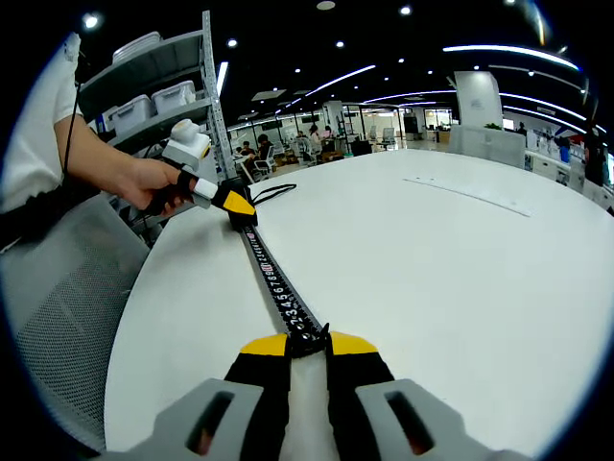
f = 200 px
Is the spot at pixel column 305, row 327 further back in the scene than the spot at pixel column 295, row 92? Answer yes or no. No.
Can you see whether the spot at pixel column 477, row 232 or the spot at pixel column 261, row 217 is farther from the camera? The spot at pixel column 261, row 217.
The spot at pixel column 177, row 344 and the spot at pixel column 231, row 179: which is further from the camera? The spot at pixel column 231, row 179.
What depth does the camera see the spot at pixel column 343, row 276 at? ~182 mm.
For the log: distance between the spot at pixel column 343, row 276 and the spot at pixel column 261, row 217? ~226 mm.
